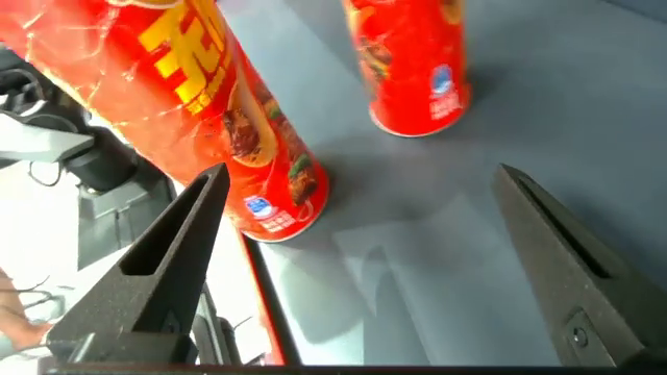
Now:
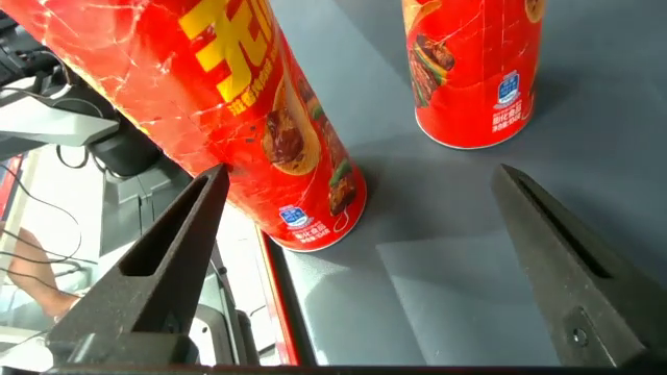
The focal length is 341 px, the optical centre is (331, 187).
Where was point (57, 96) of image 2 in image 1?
[30, 113]
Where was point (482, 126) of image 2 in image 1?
[423, 114]
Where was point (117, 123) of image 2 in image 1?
[91, 138]
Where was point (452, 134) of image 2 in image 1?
[399, 123]
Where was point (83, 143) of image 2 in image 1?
[57, 159]
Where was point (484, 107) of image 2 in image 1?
[422, 97]
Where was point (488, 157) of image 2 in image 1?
[433, 143]
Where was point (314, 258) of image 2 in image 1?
[283, 248]
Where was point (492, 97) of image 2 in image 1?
[428, 87]
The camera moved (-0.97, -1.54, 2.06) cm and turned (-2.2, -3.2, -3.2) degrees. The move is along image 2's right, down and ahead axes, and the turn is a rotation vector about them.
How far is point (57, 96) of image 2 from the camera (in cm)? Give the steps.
In image 1: (30, 113)
Lens distortion: small
With the camera's turn undone = (30, 113) rotated by (2.2, 3.2, 3.2) degrees = (64, 87)
Shift in y = 87 - 96 = -9 px, too small to triangulate
Depth by eye ≈ 37.4 cm
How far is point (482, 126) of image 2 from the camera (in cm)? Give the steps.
In image 1: (423, 114)
Lens distortion: small
With the camera's turn undone = (423, 114) rotated by (2.2, 3.2, 3.2) degrees = (449, 105)
Shift in x = 449 - 482 = -33 px
Pixels from centre = 449 - 331 = 118 px
Depth = (focal length · move right - pixels from centre · move ahead) / shift = (341 · (-0.97) - 118 · 2.06) / (-33) = (-330.77 - 243.08) / (-33) = -573.85 / (-33) = 17.4 cm
